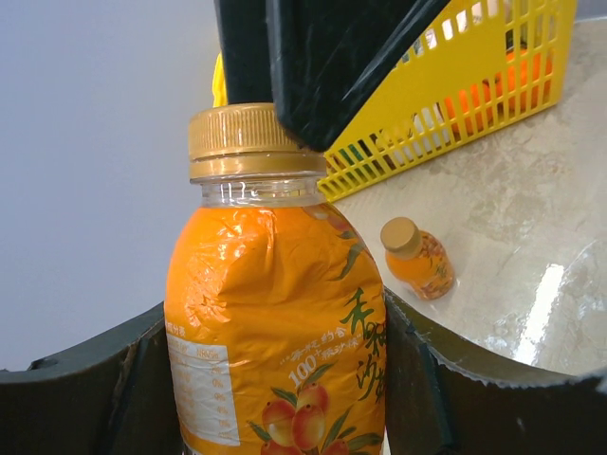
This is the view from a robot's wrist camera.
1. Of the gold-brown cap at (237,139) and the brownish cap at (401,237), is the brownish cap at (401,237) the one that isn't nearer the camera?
Yes.
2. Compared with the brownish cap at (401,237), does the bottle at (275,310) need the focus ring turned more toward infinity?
No.
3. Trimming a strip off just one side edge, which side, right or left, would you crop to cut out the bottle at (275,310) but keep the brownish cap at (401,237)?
Left.
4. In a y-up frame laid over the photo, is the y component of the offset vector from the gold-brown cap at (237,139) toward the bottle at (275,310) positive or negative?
Negative.
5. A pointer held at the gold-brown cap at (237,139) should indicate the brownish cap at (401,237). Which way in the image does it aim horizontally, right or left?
Right.
